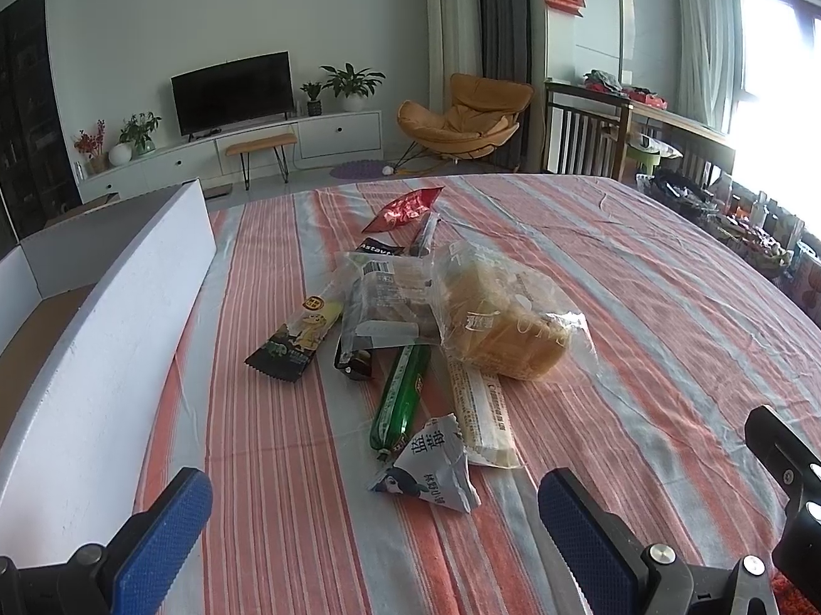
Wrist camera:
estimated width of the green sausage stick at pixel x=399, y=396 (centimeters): 2.4
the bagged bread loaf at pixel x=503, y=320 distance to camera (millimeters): 226
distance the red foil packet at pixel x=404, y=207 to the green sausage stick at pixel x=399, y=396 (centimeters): 31.1
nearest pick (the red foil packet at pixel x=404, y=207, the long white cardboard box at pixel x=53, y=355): long white cardboard box
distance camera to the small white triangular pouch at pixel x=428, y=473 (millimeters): 192
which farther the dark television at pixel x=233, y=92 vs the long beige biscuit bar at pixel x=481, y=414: dark television
